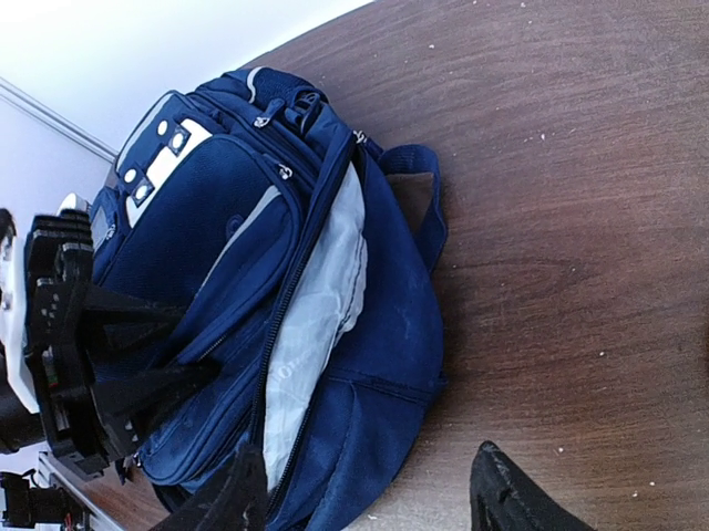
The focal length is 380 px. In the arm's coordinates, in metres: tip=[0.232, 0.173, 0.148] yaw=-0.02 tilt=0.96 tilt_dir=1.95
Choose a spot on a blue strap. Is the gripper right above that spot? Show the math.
Blue strap: pixel (404, 159)
Going straight down, the gripper lands at: (480, 439)
Gap right in the image ≈ -0.029 m
Gap up in the image ≈ 0.210 m
Image right, in the arm's axes = (cos(yaw), sin(yaw)) = (cos(-0.02), sin(-0.02)) = (1.000, -0.020)
Image up, in the arm's axes = (-sin(yaw), cos(yaw)) = (0.020, 1.000)
Move = gap right · image right + gap up · image up = -0.029 · (1.000, -0.020) + 0.210 · (0.020, 1.000) = (-0.025, 0.211) m
Goal = tip + move = (0.232, 0.173) + (-0.025, 0.211) = (0.207, 0.384) m
Distance to move = √((-0.025)² + 0.211²) = 0.212 m
Lined up (within 0.02 m)? 0.212 ≥ 0.02, so no
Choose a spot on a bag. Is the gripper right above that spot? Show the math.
Bag: pixel (223, 179)
Going straight down, the gripper lands at: (480, 439)
Gap right in the image ≈ -0.126 m
Gap up in the image ≈ 0.170 m
Image right, in the arm's axes = (cos(yaw), sin(yaw)) = (cos(-0.02), sin(-0.02)) = (1.000, -0.020)
Image up, in the arm's axes = (-sin(yaw), cos(yaw)) = (0.020, 1.000)
Move = gap right · image right + gap up · image up = -0.126 · (1.000, -0.020) + 0.170 · (0.020, 1.000) = (-0.123, 0.173) m
Goal = tip + move = (0.232, 0.173) + (-0.123, 0.173) = (0.109, 0.346) m
Distance to move = √((-0.123)² + 0.173²) = 0.212 m
Lined up (within 0.02 m)? 0.212 ≥ 0.02, so no
